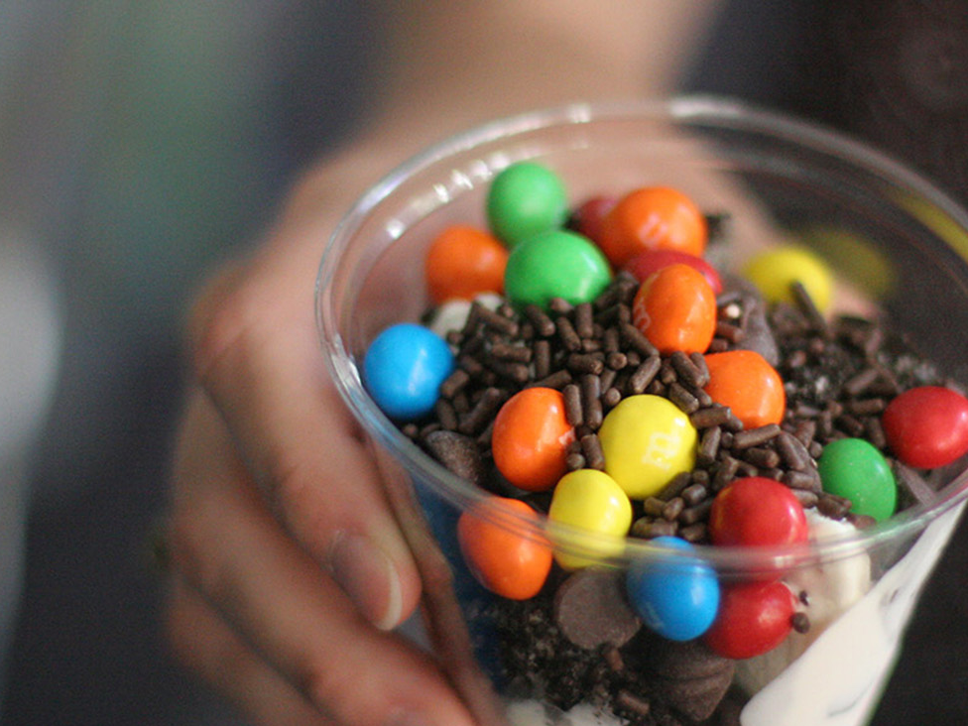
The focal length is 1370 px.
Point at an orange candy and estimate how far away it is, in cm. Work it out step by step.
Pixel: (532, 438)
Edge pixels: (526, 489), (538, 387)
Size in pixels = √((538 − 526)² + (489 − 387)²) = 103 px
True size ≈ 1.3 cm
Depth = focal length × true size ÷ size in pixels = 1370 × 1.3 ÷ 103 = 17.3 cm
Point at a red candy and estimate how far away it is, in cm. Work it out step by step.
Pixel: (757, 514)
Edge pixels: (709, 513), (805, 516)
Size in pixels = √((805 − 709)² + (516 − 513)²) = 96 px
True size ≈ 1.1 cm
Depth = focal length × true size ÷ size in pixels = 1370 × 1.1 ÷ 96 = 15.7 cm
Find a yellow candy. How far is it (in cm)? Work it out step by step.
Pixel: (647, 444)
Edge pixels: (639, 498), (654, 397)
Size in pixels = √((654 − 639)² + (498 − 397)²) = 102 px
True size ≈ 1.3 cm
Depth = focal length × true size ÷ size in pixels = 1370 × 1.3 ÷ 102 = 17.5 cm
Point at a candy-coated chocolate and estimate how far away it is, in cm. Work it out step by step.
Pixel: (554, 269)
Edge pixels: (504, 274), (609, 266)
Size in pixels = √((609 − 504)² + (274 − 266)²) = 105 px
True size ≈ 1.5 cm
Depth = focal length × true size ÷ size in pixels = 1370 × 1.5 ÷ 105 = 19.6 cm
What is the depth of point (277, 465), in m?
0.191
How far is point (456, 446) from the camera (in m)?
0.172
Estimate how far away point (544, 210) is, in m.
0.205
